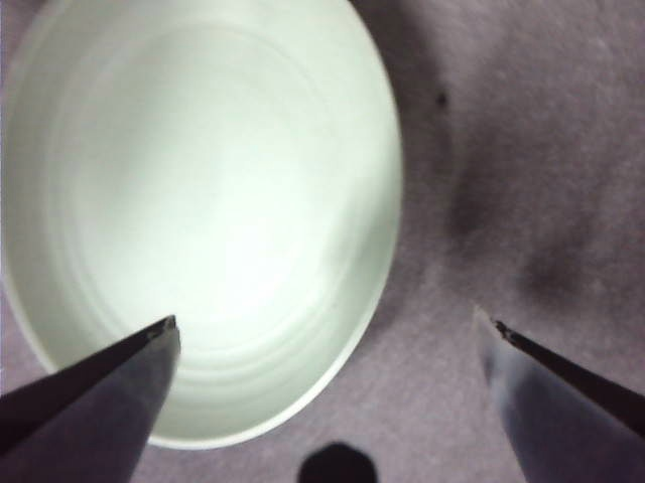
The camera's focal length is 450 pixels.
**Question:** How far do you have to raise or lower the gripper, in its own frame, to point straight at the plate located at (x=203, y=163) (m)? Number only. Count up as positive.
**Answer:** +0.033

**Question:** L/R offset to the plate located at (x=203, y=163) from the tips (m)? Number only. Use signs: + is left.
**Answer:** +0.054

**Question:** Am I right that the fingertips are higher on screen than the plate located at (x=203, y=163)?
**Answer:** no

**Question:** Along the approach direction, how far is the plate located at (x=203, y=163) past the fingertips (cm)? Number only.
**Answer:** 7.6

